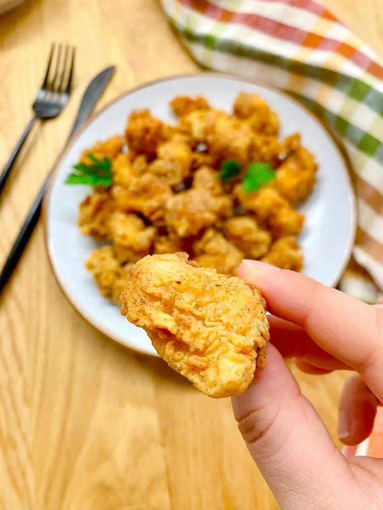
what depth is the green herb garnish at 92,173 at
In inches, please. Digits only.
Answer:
20.6
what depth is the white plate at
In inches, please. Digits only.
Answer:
22.1
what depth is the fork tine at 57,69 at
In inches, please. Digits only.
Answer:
23.1
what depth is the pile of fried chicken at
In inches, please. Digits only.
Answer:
20.1
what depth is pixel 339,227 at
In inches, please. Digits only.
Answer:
20.6
